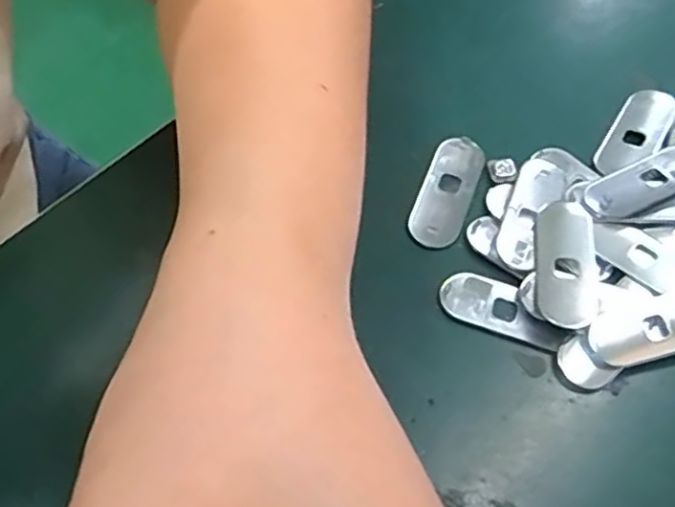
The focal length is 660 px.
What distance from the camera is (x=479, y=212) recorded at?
244 mm

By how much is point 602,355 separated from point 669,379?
24 mm

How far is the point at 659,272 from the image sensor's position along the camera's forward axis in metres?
0.227

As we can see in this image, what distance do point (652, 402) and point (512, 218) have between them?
77 millimetres

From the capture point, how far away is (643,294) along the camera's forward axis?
223 millimetres

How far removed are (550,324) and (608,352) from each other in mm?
20

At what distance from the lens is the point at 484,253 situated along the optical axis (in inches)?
9.27

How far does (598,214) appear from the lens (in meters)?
0.240

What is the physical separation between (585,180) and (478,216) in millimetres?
43

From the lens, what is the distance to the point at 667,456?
8.01 inches

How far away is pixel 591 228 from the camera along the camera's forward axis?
237 millimetres

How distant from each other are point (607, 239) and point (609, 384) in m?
0.052

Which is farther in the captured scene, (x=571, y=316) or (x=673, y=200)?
(x=673, y=200)

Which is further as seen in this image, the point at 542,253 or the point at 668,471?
the point at 542,253

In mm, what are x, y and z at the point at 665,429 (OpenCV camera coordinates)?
(103, 55, 208)

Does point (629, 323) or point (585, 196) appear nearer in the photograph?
point (629, 323)

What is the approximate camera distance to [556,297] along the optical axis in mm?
222

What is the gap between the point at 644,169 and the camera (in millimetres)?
249

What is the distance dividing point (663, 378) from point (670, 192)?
0.070m

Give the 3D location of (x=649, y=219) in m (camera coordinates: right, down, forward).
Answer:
(0.112, -0.012, 0.238)

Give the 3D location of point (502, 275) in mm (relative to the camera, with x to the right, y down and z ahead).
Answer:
(57, 8, 231)
